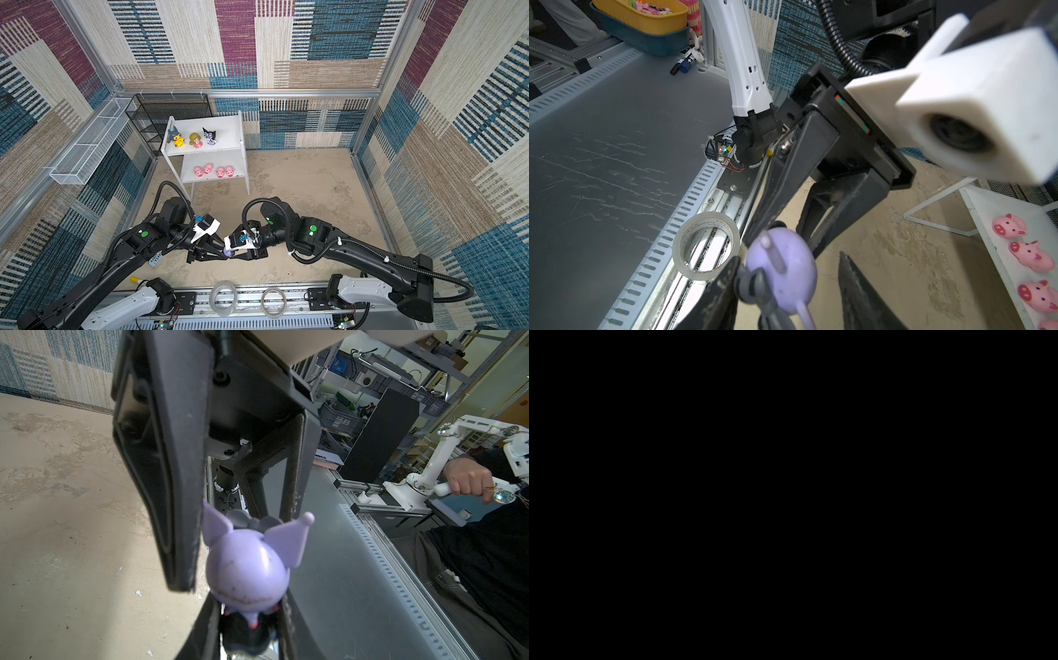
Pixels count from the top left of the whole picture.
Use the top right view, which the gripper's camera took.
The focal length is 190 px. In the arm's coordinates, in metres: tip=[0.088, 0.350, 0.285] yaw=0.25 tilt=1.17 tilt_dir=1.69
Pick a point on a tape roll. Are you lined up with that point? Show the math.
Tape roll: at (697, 274)
Where the gripper would land if lowered straight down: (788, 268)
Gap right in the image ≈ -0.070 m
Gap up in the image ≈ 0.033 m (measured parallel to the ground, though from here the point appears below the landing spot)
Image right, in the arm's axes = (cos(yaw), sin(yaw)) = (cos(0.25), sin(0.25)) = (0.969, 0.247)
Image up, in the arm's axes = (-sin(yaw), cos(yaw)) = (-0.247, 0.969)
Move = gap right × image right + gap up × image up = -0.070 × (0.969, 0.247) + 0.033 × (-0.247, 0.969) = (-0.076, 0.015) m
Target = tip + move = (0.088, 0.350) + (-0.076, 0.015) = (0.012, 0.365) m
Distance to move = √((-0.076)² + 0.015²) = 0.077 m
Lined up (within 0.02 m)? 0.077 ≥ 0.02, so no
